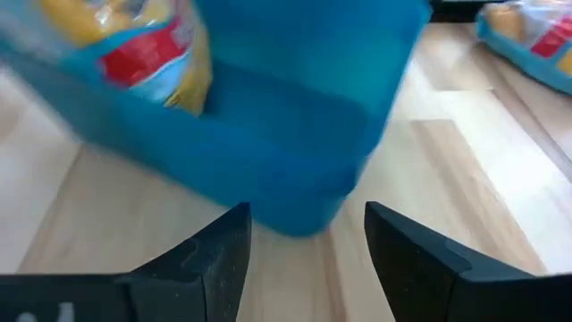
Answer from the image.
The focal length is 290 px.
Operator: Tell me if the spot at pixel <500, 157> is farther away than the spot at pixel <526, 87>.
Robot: No.
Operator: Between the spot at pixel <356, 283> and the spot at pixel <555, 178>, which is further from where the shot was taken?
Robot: The spot at pixel <555, 178>.
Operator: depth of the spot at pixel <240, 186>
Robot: Roughly 12.1 cm.
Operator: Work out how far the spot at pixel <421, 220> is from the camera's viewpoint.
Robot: Roughly 14.0 cm.
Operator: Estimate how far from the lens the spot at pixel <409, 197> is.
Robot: Roughly 14.9 cm.
